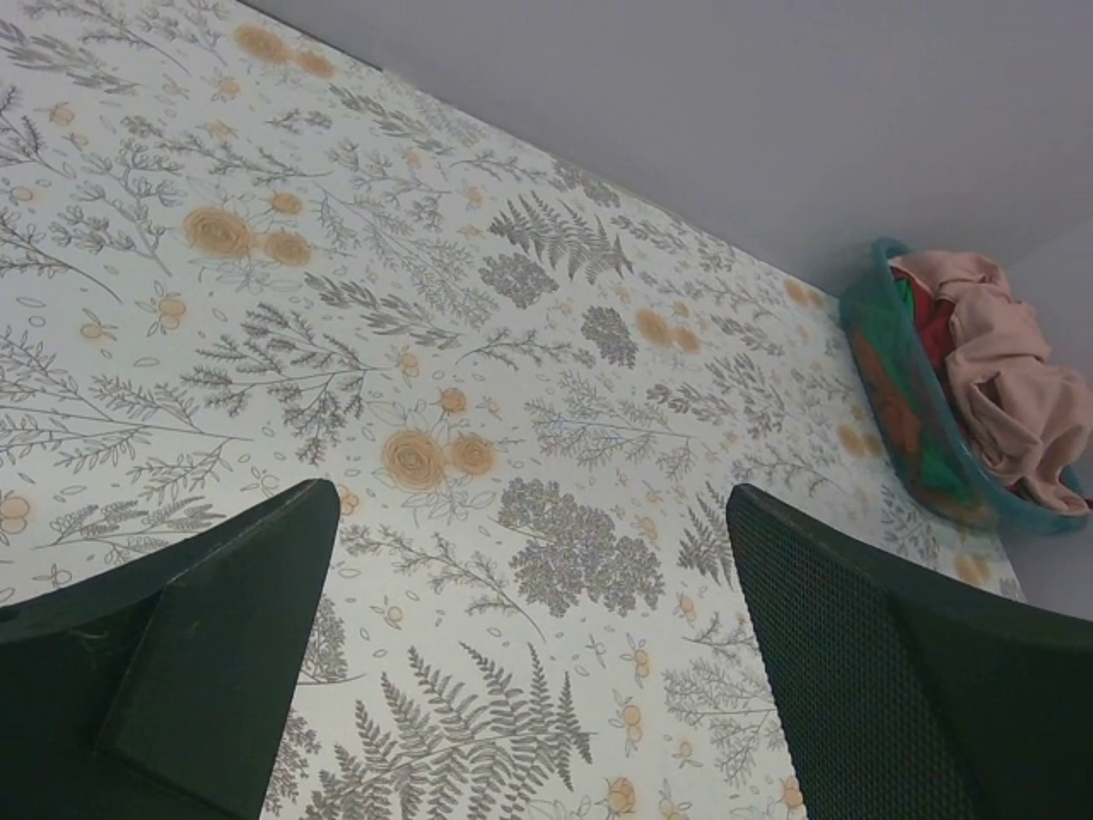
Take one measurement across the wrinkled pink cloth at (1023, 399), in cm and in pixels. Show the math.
Real size ≈ 30.4 cm
Endpoints: (959, 253), (1073, 514)
Size in pixels = √((1073 − 959)² + (514 − 253)²) = 285 px
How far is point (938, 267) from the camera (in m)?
0.756
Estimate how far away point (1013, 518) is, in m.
0.652
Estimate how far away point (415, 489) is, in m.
0.390
